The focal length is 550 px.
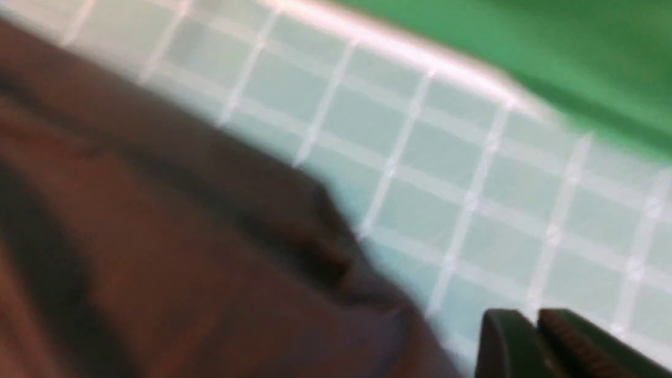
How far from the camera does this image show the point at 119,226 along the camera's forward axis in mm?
273

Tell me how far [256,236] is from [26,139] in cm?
12.9

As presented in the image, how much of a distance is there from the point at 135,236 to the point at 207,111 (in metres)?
0.076

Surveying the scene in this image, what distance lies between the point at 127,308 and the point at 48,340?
0.124 ft

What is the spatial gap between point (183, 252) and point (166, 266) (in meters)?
0.011

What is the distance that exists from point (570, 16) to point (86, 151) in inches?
9.83

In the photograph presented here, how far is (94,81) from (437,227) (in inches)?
7.63

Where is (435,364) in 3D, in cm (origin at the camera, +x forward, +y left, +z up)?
(26.5, -4.7, -8.4)

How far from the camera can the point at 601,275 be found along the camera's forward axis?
28.1cm

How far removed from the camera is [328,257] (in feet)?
0.898

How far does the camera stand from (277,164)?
0.289 meters

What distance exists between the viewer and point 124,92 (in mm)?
290

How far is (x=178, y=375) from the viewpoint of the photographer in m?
0.261

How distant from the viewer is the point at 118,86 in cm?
29.1

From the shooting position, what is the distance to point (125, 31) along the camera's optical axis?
306mm

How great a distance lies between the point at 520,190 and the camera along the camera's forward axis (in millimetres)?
290

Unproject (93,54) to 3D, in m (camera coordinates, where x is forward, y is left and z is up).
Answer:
(0.303, 0.131, 0.073)

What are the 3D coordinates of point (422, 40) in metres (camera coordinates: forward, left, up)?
(0.309, -0.047, 0.082)
